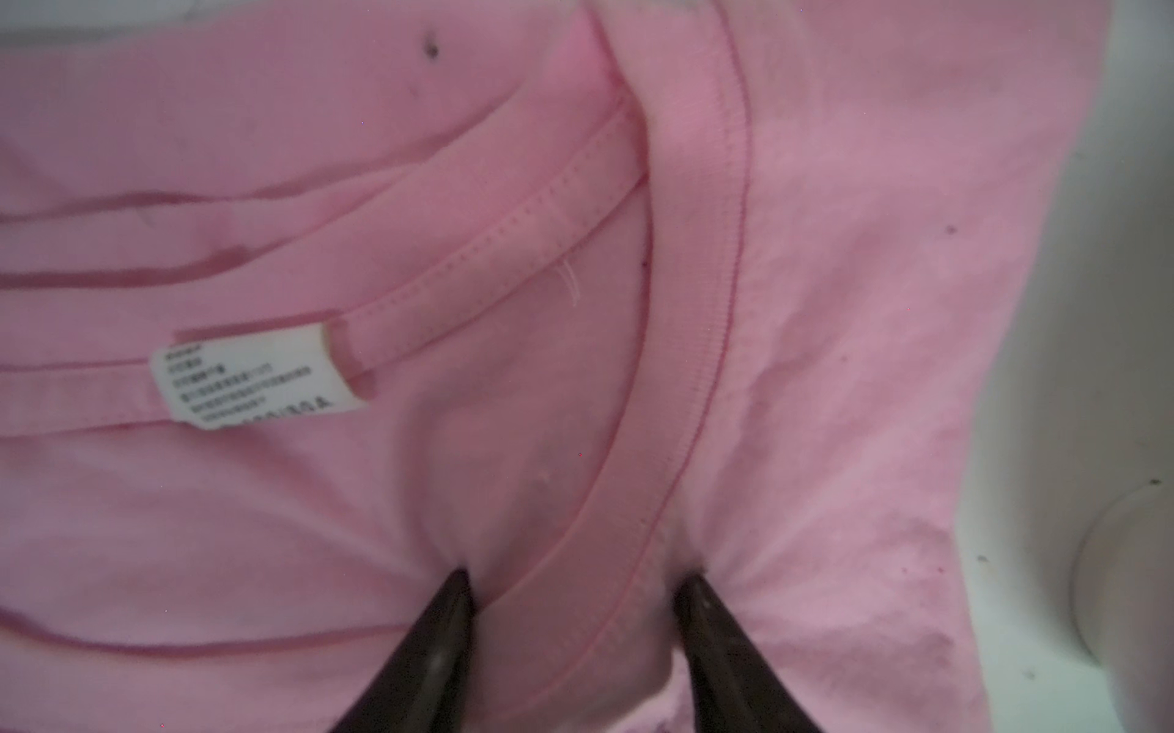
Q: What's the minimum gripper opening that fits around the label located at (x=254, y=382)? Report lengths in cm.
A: 1.6 cm.
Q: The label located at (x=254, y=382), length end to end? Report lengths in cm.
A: 3.3 cm.
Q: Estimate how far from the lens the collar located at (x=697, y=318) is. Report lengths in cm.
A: 8.0 cm.
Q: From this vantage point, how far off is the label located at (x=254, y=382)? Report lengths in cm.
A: 7.9 cm.
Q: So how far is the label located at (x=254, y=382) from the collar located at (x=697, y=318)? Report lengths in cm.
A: 8.6 cm.
